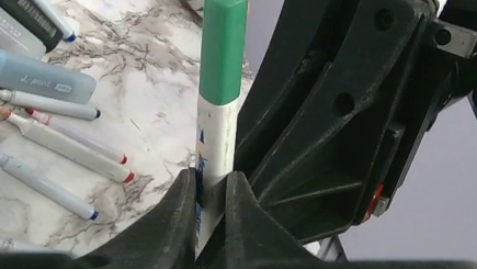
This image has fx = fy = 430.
<question>How far is the pen at [44, 185] from my fingertips? Reply in plain English.</question>
<answer>The pen at [44, 185] lies roughly 0.171 metres from the fingertips.</answer>
<question>After a 0.03 metres push forward along its pointing axis, is the end effector still shy of the green-capped marker at [224, 8]?</question>
<answer>nope</answer>
<question>Tell me the sideways offset of the green-capped marker at [224, 8] relative to the end effector. Reply in plain English.</question>
<answer>Seen from the wrist camera, the green-capped marker at [224, 8] is offset from the fingertips by 0.004 metres right.</answer>
